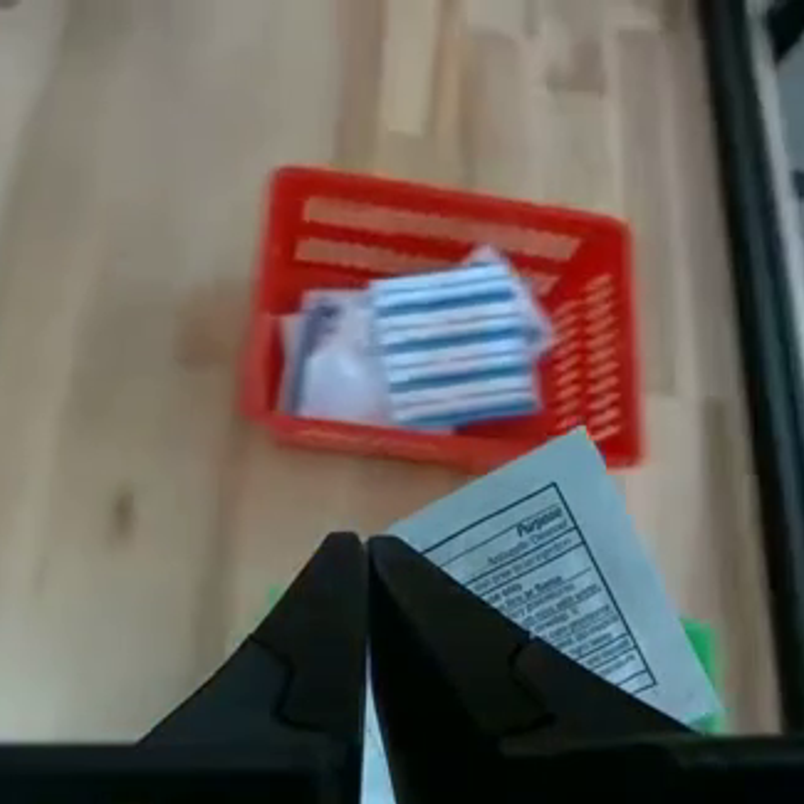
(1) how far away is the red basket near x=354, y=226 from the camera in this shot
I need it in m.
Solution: 0.345 meters
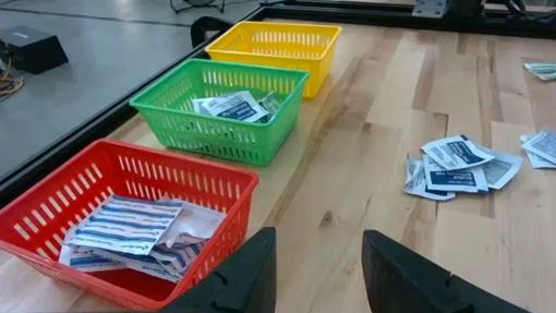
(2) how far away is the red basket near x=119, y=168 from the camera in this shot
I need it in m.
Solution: 0.299 meters
